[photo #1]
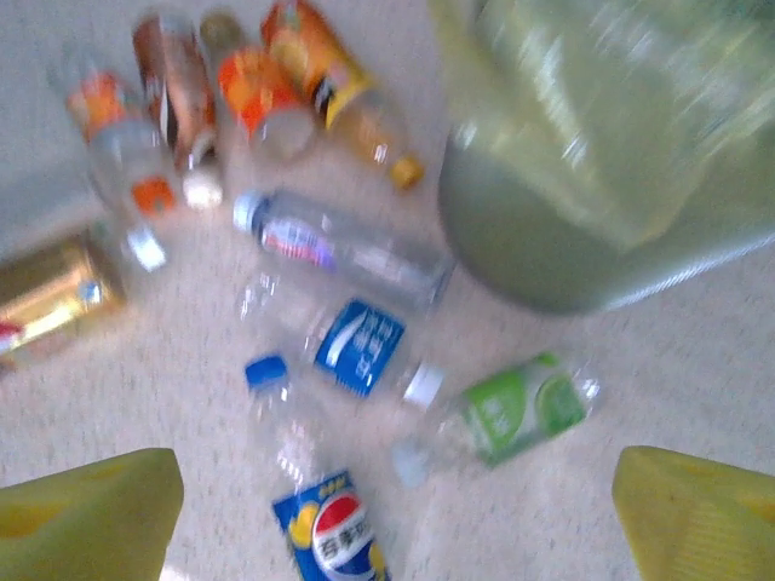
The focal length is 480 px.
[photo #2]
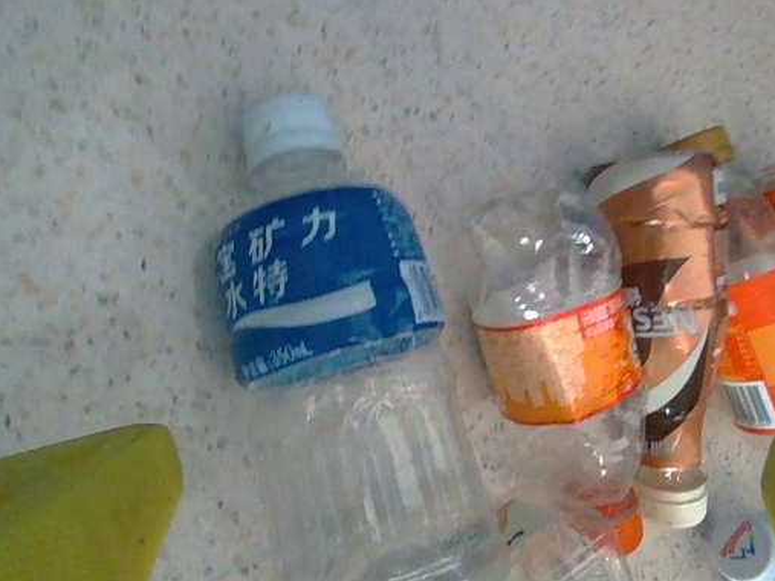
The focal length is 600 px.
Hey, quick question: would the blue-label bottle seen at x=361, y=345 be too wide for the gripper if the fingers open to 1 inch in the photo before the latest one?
Yes.
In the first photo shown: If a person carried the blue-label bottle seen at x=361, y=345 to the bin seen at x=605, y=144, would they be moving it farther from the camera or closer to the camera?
Closer.
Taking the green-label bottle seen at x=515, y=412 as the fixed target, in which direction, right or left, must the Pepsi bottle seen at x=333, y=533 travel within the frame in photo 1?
Right.
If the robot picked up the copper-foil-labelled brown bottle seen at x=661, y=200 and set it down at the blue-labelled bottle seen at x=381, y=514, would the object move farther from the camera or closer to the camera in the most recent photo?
Closer.
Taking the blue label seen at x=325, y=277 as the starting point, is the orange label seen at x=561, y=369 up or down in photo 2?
Down.
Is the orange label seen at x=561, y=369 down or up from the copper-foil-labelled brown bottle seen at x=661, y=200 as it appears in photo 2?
Down.
